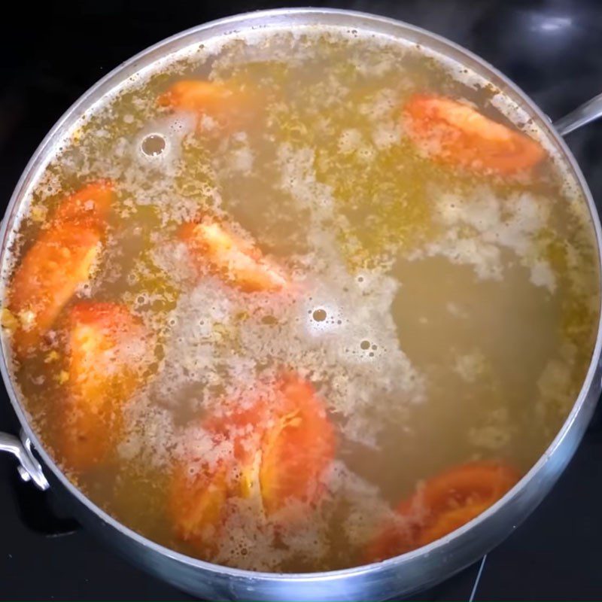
* **which nearer the spot at pixel (126, 263) vs the spot at pixel (80, 59):** The spot at pixel (126, 263).
* **3D dist the tomato wedge at (255, 461) to the spot at pixel (80, 59):** 24.1 centimetres.
* **Euclidean the spot at pixel (521, 383)–the spot at pixel (63, 421):** 16.7 centimetres.
* **camera depth of the tomato wedge at (255, 461):** 45.6 centimetres.
* **camera depth of the spot at pixel (521, 383):** 46.7 centimetres.
* **estimated depth of the spot at pixel (63, 421):** 46.7 centimetres.
